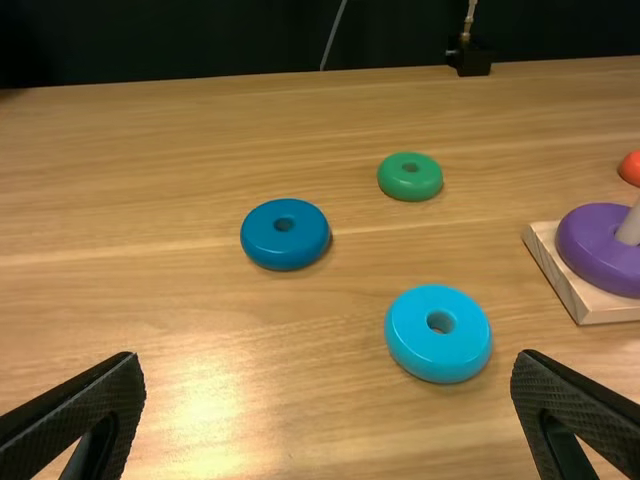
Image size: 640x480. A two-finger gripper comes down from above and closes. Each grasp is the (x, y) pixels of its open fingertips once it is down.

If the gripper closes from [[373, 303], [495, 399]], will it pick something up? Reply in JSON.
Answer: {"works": true}

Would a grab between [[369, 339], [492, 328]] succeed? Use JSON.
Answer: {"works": true}

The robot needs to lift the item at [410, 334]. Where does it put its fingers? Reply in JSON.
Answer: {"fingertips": [[369, 315], [506, 366]]}

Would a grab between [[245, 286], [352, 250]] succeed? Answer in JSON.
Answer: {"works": false, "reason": "slips"}

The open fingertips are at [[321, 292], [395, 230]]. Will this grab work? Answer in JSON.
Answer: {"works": false, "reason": "misses"}

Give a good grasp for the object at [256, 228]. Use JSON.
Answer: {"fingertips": [[228, 246], [342, 233]]}

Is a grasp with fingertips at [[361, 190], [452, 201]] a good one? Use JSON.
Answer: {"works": false, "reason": "slips"}

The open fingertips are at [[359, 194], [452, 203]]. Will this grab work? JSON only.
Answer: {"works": false, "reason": "slips"}

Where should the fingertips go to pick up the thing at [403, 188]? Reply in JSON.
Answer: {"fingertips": [[365, 176], [453, 188]]}

